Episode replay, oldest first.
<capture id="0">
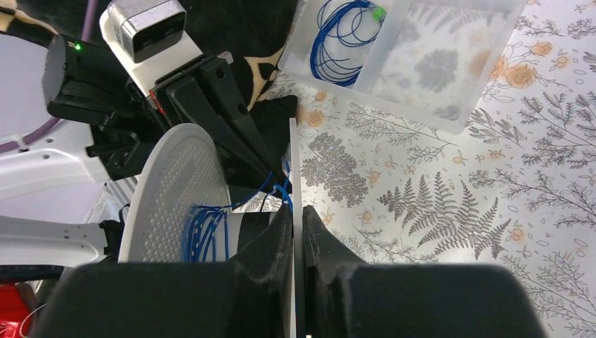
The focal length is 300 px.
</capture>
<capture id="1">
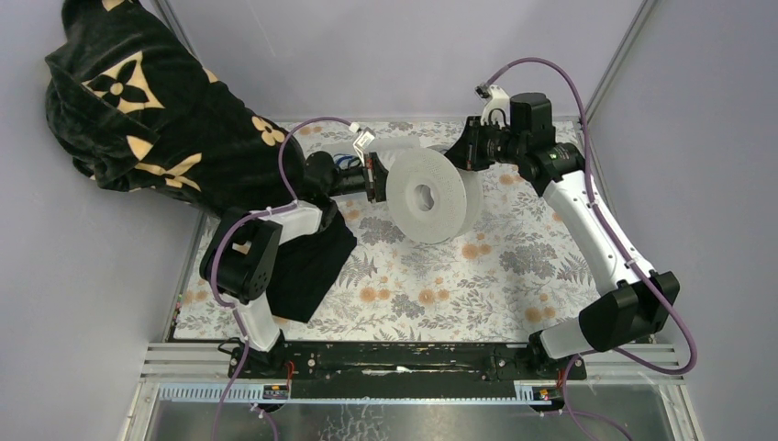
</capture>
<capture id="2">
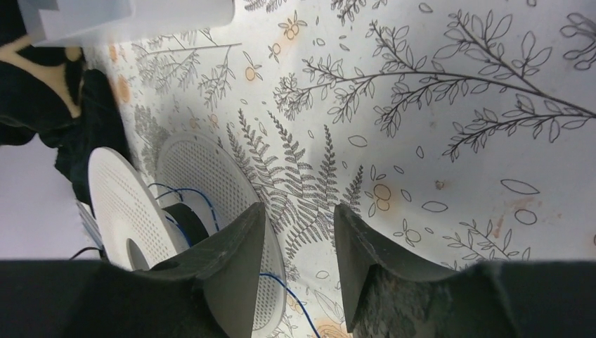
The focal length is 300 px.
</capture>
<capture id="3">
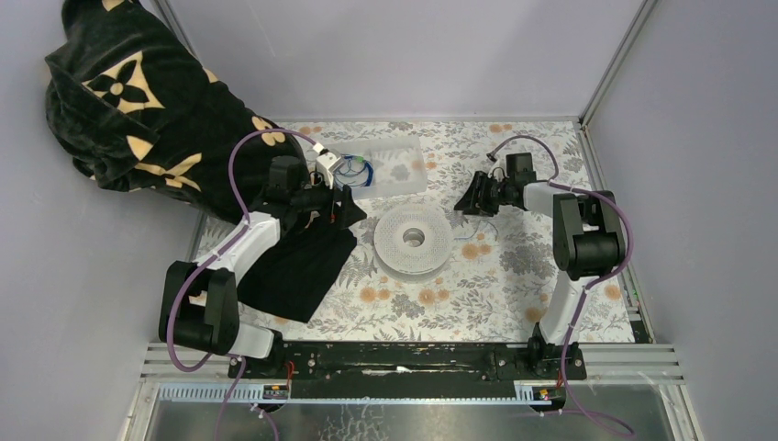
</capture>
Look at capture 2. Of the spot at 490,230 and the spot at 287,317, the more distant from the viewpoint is the spot at 287,317.
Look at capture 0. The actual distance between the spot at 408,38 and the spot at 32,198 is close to 869 millimetres.
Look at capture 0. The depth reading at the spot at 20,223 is 405 millimetres.
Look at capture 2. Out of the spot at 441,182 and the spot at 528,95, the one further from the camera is the spot at 441,182.
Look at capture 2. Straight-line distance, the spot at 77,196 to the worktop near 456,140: 671 millimetres.
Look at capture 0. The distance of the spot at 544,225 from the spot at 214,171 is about 360 millimetres.
